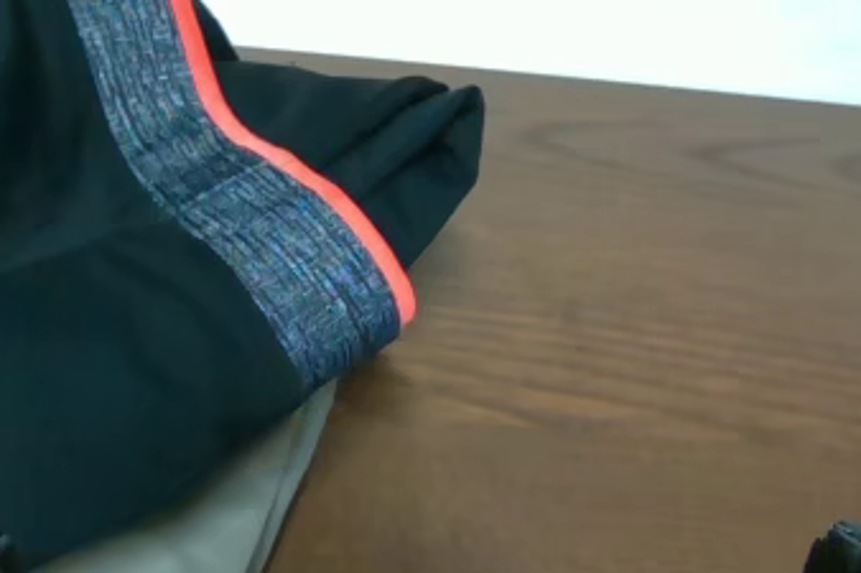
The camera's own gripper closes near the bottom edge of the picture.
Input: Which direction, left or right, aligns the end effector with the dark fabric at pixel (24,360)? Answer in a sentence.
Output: Relative to the end effector, the dark fabric at pixel (24,360) falls on the left.
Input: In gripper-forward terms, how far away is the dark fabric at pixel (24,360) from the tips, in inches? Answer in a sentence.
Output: The gripper's remaining advance to be level with the dark fabric at pixel (24,360) is 3.6 in.
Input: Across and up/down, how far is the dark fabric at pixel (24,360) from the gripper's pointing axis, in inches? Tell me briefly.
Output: Go 3.6 in to the left and 1.2 in down.
